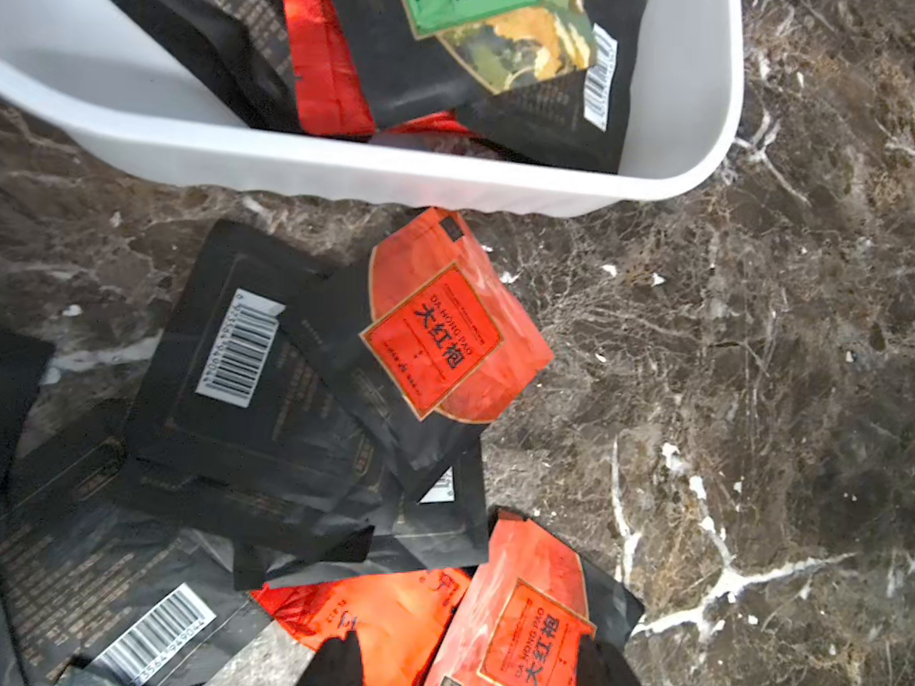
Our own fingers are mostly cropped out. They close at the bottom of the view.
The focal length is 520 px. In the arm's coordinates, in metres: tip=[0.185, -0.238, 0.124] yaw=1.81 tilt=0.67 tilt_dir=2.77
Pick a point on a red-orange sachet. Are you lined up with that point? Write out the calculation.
Red-orange sachet: pixel (508, 666)
Spot straight below the gripper: (374, 547)
Error right in the image ≈ 0.054 m
Error up in the image ≈ -0.051 m
Image right, in the arm's axes = (cos(yaw), sin(yaw)) = (cos(1.81), sin(1.81)) = (-0.237, 0.972)
Image up, in the arm's axes = (-sin(yaw), cos(yaw)) = (-0.972, -0.237)
Move = error right * image right + error up * image up = 0.054 * (-0.237, 0.972) + (-0.051) * (-0.972, -0.237) = (0.037, 0.065) m
Target = tip + move = (0.185, -0.238) + (0.037, 0.065) = (0.222, -0.173) m
Distance to move = sqrt(0.037^2 + 0.065^2) = 0.075 m
Lined up (within 0.02 m)? 0.075 >= 0.02, so no
